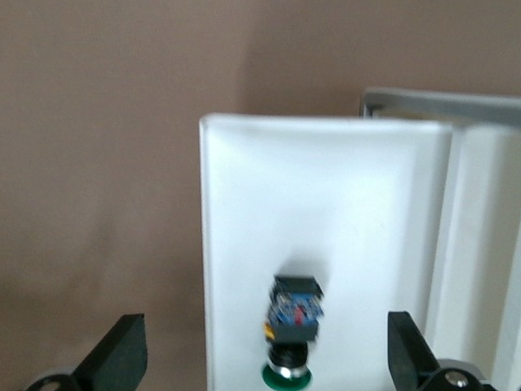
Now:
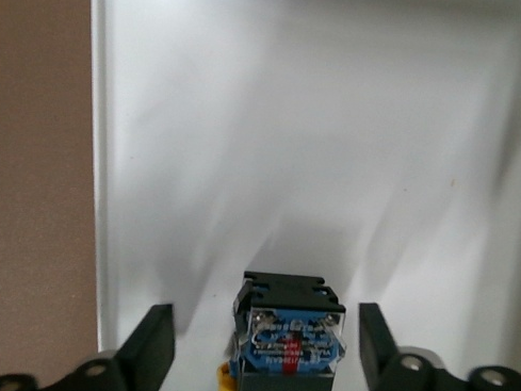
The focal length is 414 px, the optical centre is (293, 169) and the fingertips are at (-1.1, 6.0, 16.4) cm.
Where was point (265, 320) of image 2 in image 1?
[285, 298]
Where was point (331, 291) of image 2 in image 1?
[317, 283]
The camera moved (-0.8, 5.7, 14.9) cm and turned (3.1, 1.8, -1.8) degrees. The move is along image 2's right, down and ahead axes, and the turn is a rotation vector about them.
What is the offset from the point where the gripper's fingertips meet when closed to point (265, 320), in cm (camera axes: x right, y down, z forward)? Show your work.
In image 1: (285, 298)
Lens distortion: small
Without the rotation = (285, 298) rotated by (-3.1, -1.8, 1.8) degrees = (267, 323)
Parallax in y = 323 - 320 = 3 px, too small to triangulate
Estimated depth ≈ 13.3 cm
Right of the camera = (x - centre x) · depth / focal length = (265 - 293) · 13.3 / 414 = -0.9 cm
Down from the camera = (y - centre y) · depth / focal length = (320 - 169) · 13.3 / 414 = 4.9 cm
From the fingertips = (right, down, depth) - fingertips = (-0.9, 4.9, 13.3) - (-1.1, 6.0, 16.4) = (0.2, -1.1, -3.1) cm
Between the fingers? maybe
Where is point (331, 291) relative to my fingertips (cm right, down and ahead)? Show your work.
In image 1: (317, 283)
Lens distortion: small
Without the rotation = (317, 283) rotated by (-3.1, -1.8, 1.8) degrees = (300, 308)
Parallax in x = 300 - 331 = -31 px
Pixels from centre = 300 - 293 = 7 px
Depth = (focal length · move right - pixels from centre · move ahead) / parallax = (414 · (-0.8) - 7 · 14.9) / (-31) = (-331.2 - 104.3) / (-31) = -435.5 / (-31) = 14.0 cm
Right of the camera = (x - centre x) · depth / focal length = (331 - 293) · 14.0 / 414 = 1.3 cm
Down from the camera = (y - centre y) · depth / focal length = (291 - 169) · 14.0 / 414 = 4.1 cm
From the fingertips = (right, down, depth) - fingertips = (1.3, 4.1, 14.0) - (-1.1, 6.0, 16.4) = (2.4, -1.9, -2.4) cm
Between the fingers? no
